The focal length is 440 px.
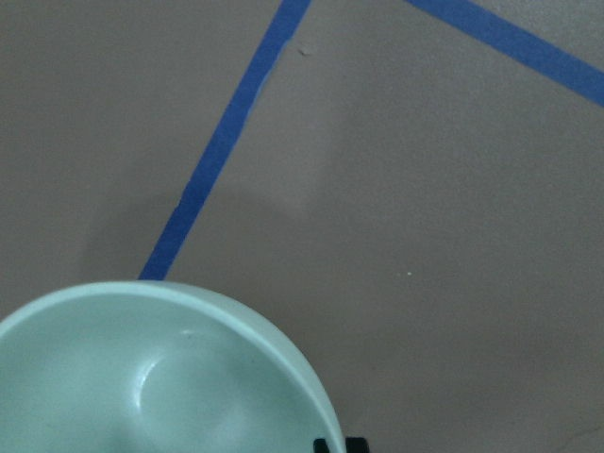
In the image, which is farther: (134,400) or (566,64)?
(134,400)

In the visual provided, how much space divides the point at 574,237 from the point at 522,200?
0.91 inches

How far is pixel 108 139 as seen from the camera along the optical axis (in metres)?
0.178

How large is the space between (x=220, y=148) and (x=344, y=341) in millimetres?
91

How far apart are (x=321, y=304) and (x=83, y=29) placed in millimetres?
146

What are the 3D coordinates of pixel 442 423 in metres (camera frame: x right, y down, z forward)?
(0.056, 0.079, 0.173)

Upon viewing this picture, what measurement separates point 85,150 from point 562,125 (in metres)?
0.185

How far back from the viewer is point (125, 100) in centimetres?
17.5

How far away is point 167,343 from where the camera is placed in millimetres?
179

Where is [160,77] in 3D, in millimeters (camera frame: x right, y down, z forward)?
(-56, -58, 173)

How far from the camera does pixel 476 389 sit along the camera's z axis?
17.0 cm

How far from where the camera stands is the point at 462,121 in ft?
0.524

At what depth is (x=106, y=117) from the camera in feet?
0.582

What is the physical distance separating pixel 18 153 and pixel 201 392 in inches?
5.01

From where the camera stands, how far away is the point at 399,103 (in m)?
0.162

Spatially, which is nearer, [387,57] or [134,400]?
[387,57]

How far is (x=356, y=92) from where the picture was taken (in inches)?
6.44

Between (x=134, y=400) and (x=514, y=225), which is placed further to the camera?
(x=134, y=400)

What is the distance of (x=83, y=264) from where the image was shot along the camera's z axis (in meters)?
0.185

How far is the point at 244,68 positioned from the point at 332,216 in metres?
0.067

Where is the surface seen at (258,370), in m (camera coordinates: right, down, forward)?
(-0.018, 0.058, 0.175)
